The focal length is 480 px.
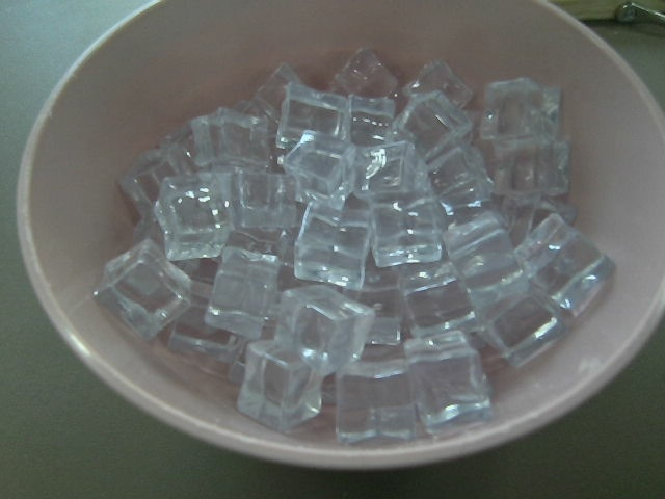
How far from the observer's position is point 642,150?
0.17 meters

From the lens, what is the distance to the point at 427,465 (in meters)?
0.19

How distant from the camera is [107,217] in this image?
7.21 inches

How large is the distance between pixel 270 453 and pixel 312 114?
148 mm

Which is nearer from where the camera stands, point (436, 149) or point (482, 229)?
point (482, 229)

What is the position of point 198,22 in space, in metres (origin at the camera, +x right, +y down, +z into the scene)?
(-0.058, -0.100, 0.209)

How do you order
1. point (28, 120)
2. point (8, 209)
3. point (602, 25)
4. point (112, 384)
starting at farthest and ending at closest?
point (602, 25), point (28, 120), point (8, 209), point (112, 384)

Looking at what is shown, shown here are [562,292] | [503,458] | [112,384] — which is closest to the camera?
[112,384]

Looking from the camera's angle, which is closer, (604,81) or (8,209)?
(604,81)

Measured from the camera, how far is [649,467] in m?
0.19

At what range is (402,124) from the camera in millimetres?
210

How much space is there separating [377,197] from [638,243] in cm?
9.3

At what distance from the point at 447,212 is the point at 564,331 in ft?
0.20

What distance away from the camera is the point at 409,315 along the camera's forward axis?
177 millimetres

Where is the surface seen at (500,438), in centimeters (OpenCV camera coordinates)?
(4.4, 4.9, 12.6)

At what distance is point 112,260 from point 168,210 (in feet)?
0.10

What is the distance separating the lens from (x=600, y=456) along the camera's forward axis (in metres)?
0.19

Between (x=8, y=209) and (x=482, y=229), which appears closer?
(x=482, y=229)

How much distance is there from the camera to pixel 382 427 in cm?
15.4

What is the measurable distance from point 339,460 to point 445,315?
0.242 ft

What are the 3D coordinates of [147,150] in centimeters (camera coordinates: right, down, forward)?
(-7.8, -4.3, 20.4)

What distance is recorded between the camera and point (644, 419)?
20.0 cm
